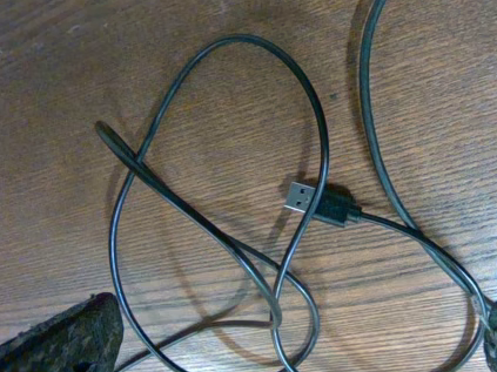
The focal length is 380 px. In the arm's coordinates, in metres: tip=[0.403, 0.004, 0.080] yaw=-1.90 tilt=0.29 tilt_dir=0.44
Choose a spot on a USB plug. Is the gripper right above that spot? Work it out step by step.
USB plug: at (308, 195)
Spot straight below the gripper: (343, 216)
Gap right in the picture ≈ -0.017 m
Gap up in the picture ≈ 0.008 m
Picture right, in the arm's axes = (cos(yaw), sin(yaw)) = (cos(-1.90), sin(-1.90)) = (-0.323, -0.946)
Picture up, in the arm's axes = (-sin(yaw), cos(yaw)) = (0.946, -0.323)
Move = gap right × picture right + gap up × picture up = -0.017 × (-0.323, -0.946) + 0.008 × (0.946, -0.323) = (0.013, 0.013) m
New position = tip + move = (0.403, 0.004) + (0.013, 0.013) = (0.416, 0.017) m
Length of the move = √(0.013² + 0.013²) = 0.018 m
Lined up (within 0.02 m)? 0.018 < 0.02, so yes
